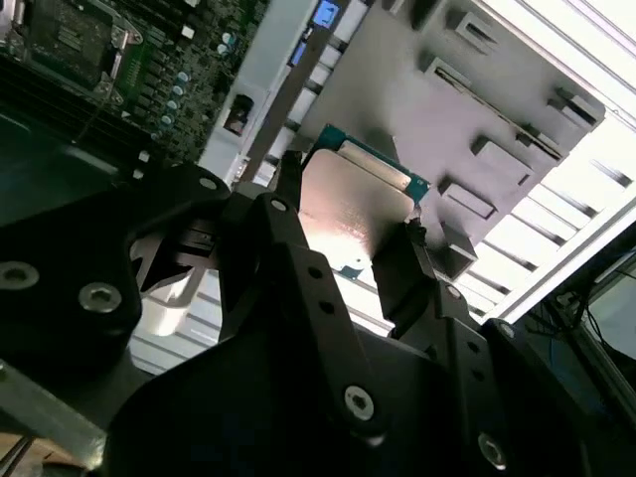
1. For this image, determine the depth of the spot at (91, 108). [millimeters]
342 mm
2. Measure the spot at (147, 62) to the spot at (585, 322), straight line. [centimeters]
139.8 cm
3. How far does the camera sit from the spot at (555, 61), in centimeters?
32.0 cm
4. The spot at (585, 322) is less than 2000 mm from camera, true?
yes
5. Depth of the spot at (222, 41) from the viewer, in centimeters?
30.9 cm
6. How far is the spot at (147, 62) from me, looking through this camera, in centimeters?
32.0 cm
